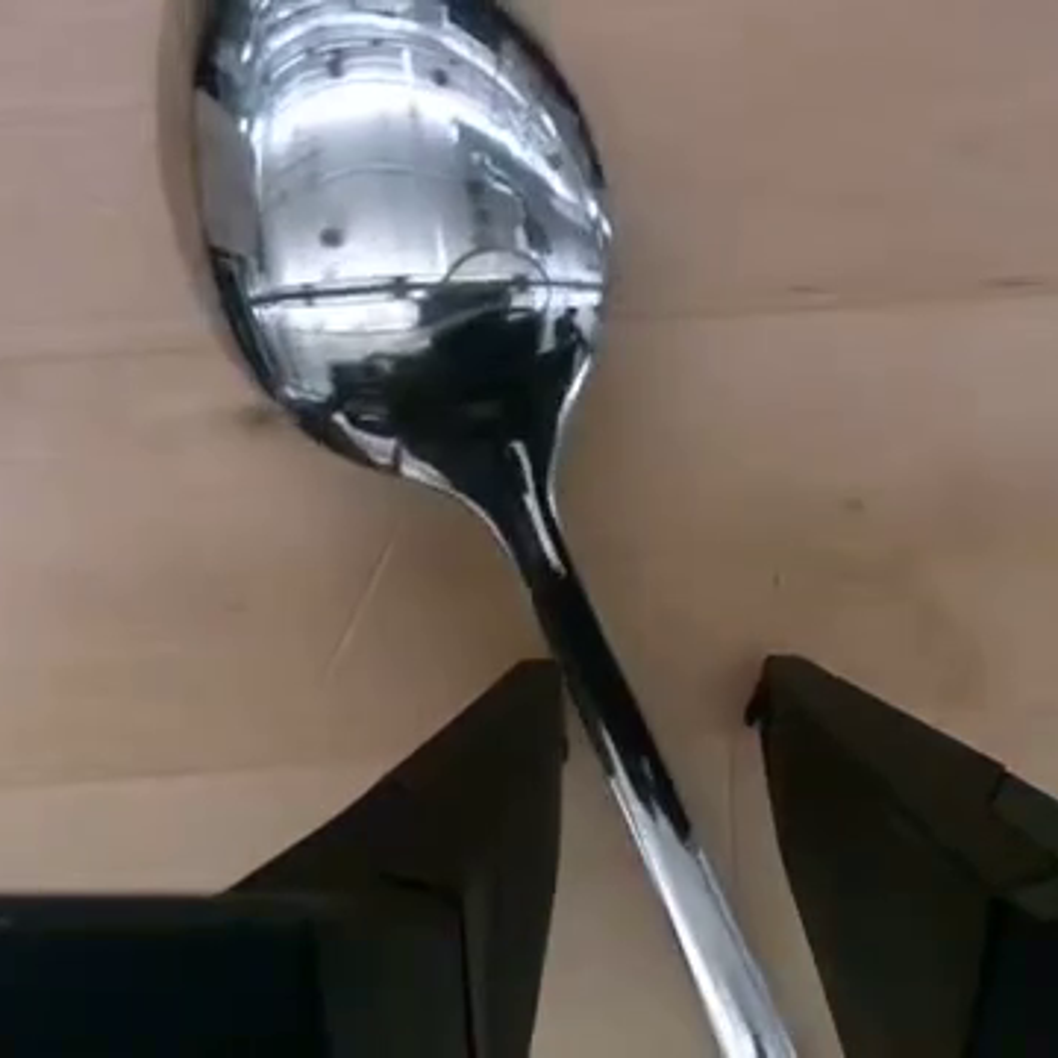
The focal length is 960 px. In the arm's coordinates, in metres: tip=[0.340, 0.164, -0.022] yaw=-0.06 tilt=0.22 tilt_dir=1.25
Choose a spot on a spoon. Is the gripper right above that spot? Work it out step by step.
Spoon: at (409, 233)
Where the gripper would land: (651, 704)
Gap right in the picture ≈ -0.024 m
Gap up in the picture ≈ 0.049 m
Picture right, in the arm's axes = (cos(yaw), sin(yaw)) = (cos(-0.06), sin(-0.06)) = (0.998, -0.060)
Picture up, in the arm's axes = (-sin(yaw), cos(yaw)) = (0.060, 0.998)
Move = gap right × picture right + gap up × picture up = -0.024 × (0.998, -0.060) + 0.049 × (0.060, 0.998) = (-0.021, 0.050) m
New position = tip + move = (0.340, 0.164) + (-0.021, 0.050) = (0.319, 0.214) m
Distance to move = √((-0.021)² + 0.050²) = 0.054 m
Lined up (within 0.02 m)? 0.054 ≥ 0.02, so no
